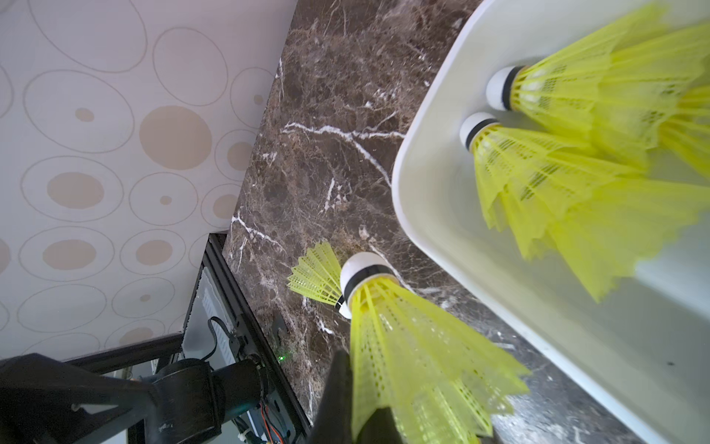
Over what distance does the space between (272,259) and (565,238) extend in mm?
358

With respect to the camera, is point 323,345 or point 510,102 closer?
point 510,102

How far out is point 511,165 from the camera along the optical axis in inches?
5.86

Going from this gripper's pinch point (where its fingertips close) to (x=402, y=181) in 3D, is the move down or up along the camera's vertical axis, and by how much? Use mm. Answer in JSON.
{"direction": "up", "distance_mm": 76}

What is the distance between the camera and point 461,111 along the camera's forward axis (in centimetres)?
18.8

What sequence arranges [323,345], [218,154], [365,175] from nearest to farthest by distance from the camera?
[365,175] < [323,345] < [218,154]

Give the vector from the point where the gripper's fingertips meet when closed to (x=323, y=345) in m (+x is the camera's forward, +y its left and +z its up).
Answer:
(0.210, 0.038, -0.092)

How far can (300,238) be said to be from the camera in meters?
0.35

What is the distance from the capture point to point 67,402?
140 millimetres

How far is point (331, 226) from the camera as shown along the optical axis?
12.17 inches

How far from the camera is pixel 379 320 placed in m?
0.09

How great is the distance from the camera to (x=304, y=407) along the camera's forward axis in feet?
1.06

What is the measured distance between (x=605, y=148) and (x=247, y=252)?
45.7 cm

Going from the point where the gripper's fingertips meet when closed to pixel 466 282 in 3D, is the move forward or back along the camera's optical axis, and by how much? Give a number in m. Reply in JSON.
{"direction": "forward", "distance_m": 0.044}

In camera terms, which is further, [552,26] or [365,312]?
[552,26]

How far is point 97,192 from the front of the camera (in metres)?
0.40

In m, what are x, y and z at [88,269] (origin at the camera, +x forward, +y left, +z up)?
(0.442, 0.473, -0.081)

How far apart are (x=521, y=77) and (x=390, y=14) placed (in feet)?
0.59

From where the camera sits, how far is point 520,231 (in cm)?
14.3

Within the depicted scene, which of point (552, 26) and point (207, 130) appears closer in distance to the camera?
point (552, 26)

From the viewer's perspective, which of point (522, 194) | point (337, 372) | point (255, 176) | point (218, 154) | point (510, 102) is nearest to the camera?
point (337, 372)

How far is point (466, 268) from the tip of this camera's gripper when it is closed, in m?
0.09

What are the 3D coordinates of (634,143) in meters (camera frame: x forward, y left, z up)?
(0.116, -0.131, 0.034)

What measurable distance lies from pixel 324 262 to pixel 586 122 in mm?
221

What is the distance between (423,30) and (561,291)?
0.785 feet

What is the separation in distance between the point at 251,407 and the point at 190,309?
0.35m

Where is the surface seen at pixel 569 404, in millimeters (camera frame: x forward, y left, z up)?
(159, -138, -110)
